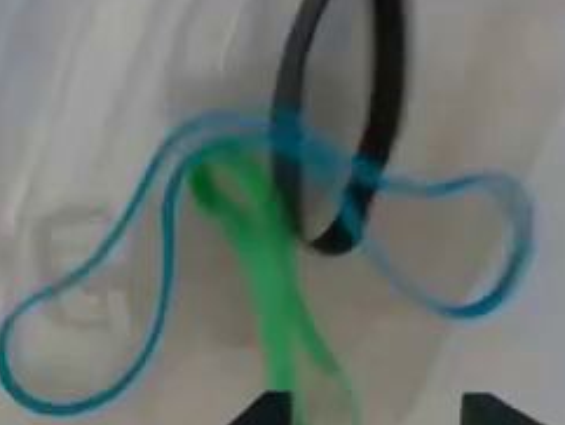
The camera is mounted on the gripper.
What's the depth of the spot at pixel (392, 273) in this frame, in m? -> 0.177
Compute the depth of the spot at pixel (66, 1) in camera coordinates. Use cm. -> 16.5
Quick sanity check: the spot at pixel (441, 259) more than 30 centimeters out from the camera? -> Nope.
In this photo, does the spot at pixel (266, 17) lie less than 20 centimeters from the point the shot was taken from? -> Yep.
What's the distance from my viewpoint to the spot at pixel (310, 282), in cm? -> 17.5
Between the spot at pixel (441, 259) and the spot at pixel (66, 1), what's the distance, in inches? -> 3.9
